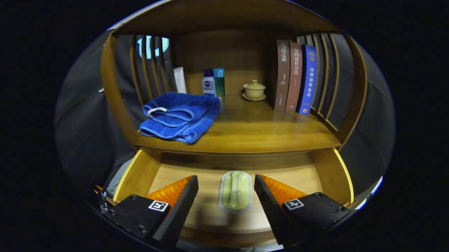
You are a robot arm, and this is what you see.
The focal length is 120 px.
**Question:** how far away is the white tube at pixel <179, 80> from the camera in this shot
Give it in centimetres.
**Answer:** approximately 40 cm

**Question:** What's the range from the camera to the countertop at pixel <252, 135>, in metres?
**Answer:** approximately 0.25 m

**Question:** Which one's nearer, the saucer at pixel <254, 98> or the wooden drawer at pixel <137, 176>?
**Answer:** the wooden drawer

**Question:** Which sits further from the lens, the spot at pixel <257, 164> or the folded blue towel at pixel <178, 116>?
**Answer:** the spot at pixel <257, 164>

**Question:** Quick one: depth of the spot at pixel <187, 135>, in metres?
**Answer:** approximately 0.22 m

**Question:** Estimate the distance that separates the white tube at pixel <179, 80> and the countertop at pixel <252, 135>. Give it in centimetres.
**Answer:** approximately 35 cm

